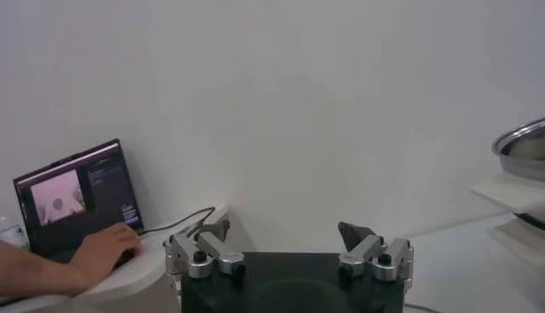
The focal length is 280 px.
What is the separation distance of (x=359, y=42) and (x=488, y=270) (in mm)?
484

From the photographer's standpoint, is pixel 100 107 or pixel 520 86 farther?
pixel 100 107

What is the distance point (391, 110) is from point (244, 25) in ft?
1.243

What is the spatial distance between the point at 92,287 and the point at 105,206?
1.164ft

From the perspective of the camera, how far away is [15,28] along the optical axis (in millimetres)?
742

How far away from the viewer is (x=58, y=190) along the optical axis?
757mm

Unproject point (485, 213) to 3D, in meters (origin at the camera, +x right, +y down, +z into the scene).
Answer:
(0.457, 0.121, 0.597)

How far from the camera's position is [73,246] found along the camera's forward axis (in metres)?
0.743

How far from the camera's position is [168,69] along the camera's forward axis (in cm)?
68.3

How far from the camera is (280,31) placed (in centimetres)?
62.2

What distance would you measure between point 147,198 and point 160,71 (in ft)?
1.097

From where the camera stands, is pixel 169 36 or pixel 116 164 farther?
pixel 116 164

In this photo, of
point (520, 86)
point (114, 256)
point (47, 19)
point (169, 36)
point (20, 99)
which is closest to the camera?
point (114, 256)

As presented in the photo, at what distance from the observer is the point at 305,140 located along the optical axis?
25.57 inches

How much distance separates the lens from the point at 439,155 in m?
0.601

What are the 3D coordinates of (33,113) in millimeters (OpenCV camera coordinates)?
(-674, -124, 777)

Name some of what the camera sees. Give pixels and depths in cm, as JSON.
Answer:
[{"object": "laptop", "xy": [77, 198], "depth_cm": 74.7}]

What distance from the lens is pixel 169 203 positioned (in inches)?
29.09
